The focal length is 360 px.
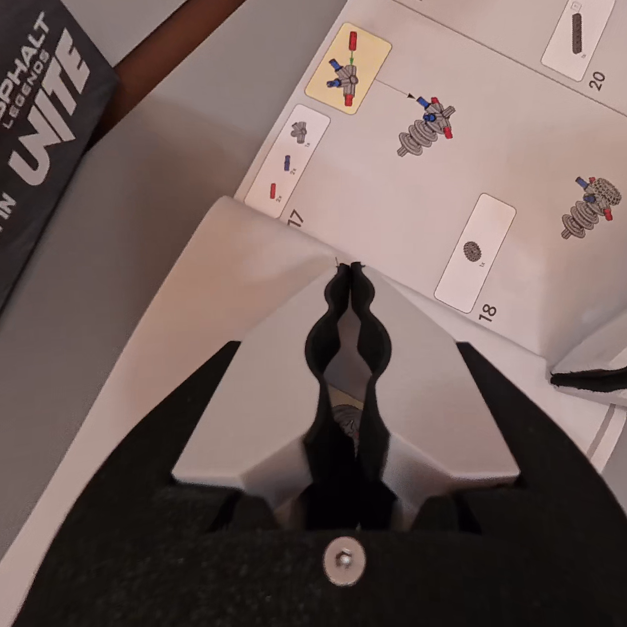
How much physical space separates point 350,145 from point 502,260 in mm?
87

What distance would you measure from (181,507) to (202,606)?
0.058 ft

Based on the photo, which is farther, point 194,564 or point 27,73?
point 27,73

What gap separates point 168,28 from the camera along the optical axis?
7.08 inches

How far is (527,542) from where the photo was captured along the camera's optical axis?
5.2 centimetres

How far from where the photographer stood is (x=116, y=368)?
0.506ft

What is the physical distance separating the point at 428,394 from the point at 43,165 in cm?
17.0

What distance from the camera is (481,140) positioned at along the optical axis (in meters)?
0.162

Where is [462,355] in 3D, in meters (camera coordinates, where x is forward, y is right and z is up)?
(0.089, 0.039, -0.011)

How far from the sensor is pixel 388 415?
0.245 feet

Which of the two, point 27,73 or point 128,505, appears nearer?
point 128,505

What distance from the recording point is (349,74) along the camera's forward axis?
169mm

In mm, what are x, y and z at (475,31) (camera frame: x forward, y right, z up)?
(170, 82, 141)

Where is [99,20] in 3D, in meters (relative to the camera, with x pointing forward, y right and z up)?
(0.181, -0.099, 0.139)

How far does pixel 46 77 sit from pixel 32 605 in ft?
0.543

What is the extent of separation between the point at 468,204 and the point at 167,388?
0.153 m

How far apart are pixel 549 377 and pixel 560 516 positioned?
0.361 ft

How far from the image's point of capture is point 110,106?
17.6 centimetres

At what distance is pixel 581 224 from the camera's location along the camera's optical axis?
15.4 centimetres

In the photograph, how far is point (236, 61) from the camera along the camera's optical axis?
176 millimetres
